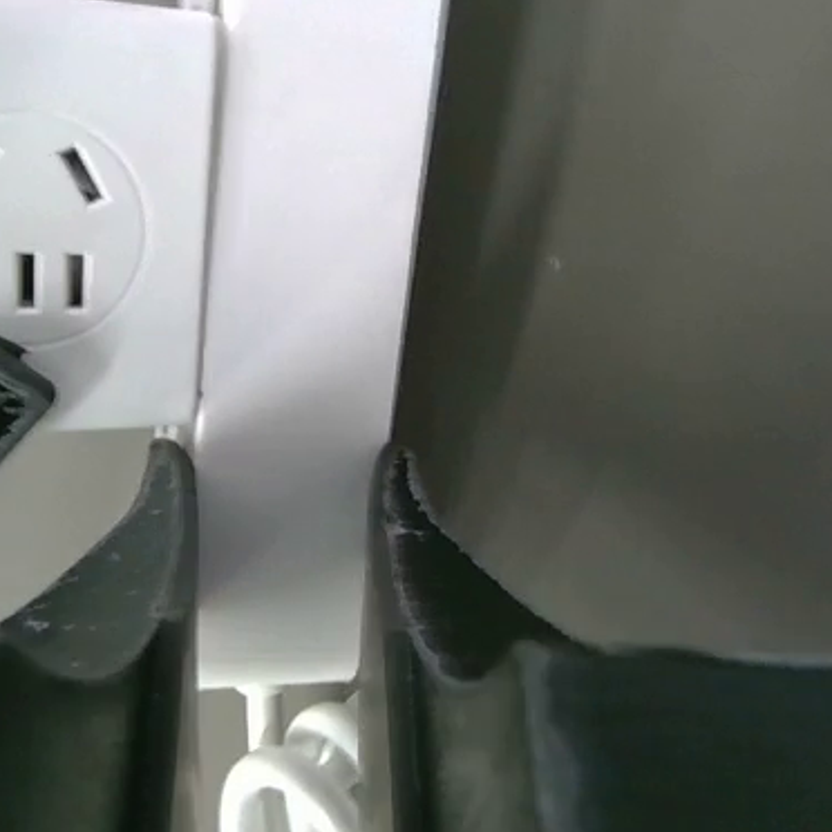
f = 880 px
<question>left or right of the jaws: the adapter located at x=16, y=244</question>
<answer>left</answer>
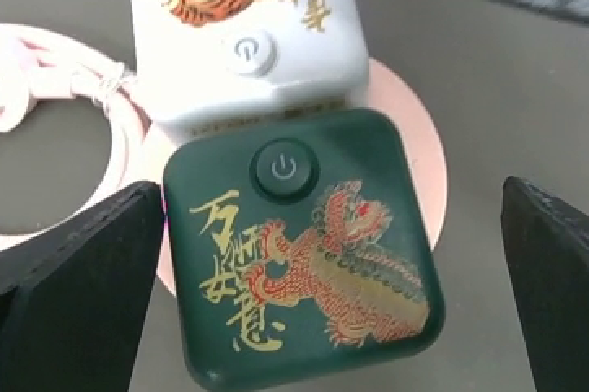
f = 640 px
<question>left or right of the jaws: the white socket cube located at x=244, y=21</question>
<answer>left</answer>
